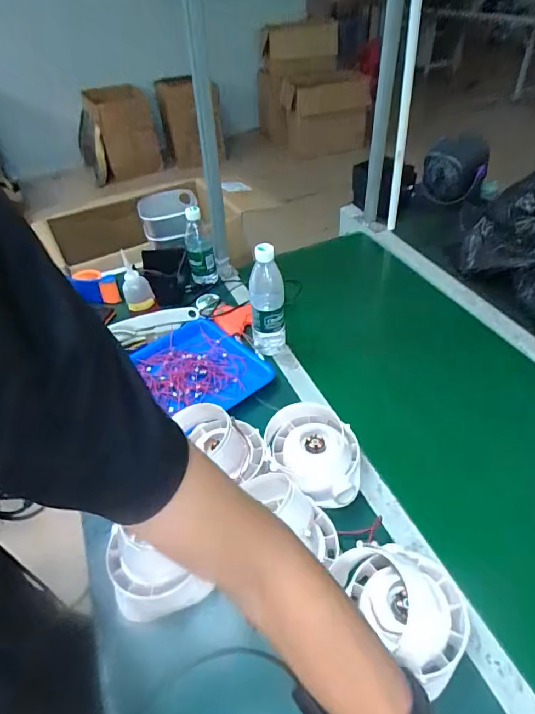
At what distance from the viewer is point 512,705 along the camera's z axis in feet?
1.544

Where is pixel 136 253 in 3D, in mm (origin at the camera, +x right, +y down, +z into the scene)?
(-346, -274, 1161)

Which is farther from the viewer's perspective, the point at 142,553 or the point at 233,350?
the point at 233,350

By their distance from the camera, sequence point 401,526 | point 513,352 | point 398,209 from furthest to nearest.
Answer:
point 398,209
point 513,352
point 401,526

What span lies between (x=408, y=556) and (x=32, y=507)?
45.1cm

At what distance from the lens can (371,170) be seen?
1225 mm

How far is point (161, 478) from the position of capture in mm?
221

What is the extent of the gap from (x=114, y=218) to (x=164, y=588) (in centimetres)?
105.4

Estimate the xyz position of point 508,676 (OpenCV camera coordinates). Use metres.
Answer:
(0.267, 0.354, 0.486)

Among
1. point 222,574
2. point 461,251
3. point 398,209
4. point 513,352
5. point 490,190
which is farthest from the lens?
point 398,209

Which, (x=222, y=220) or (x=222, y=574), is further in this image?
(x=222, y=220)

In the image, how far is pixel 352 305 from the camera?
3.775 feet

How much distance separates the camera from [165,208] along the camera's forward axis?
3.859 feet

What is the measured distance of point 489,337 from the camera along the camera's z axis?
886mm

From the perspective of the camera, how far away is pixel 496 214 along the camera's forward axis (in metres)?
0.894

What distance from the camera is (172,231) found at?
105.0cm

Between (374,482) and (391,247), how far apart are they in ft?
2.443

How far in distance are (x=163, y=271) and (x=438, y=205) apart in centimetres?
77.3

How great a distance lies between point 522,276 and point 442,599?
61.8 cm

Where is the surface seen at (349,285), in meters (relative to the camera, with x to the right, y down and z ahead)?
(0.215, -0.185, 1.145)

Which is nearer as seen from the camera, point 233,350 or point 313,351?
point 233,350

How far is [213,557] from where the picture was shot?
0.271 meters

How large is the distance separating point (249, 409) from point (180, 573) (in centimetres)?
31.5
